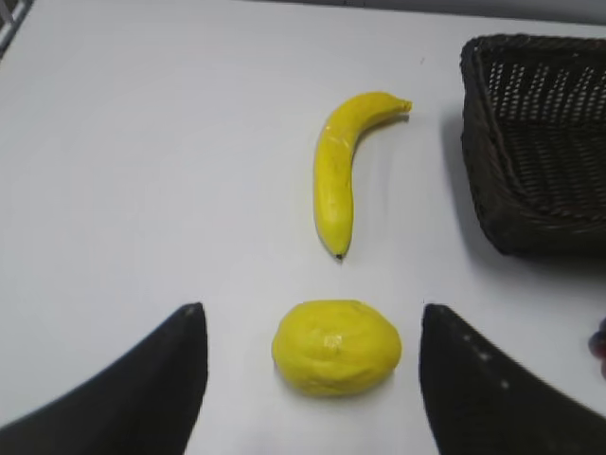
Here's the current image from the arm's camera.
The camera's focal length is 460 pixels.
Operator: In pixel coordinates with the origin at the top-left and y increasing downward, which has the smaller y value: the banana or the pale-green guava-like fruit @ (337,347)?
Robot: The banana
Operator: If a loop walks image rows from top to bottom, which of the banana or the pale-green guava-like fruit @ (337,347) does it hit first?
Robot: The banana
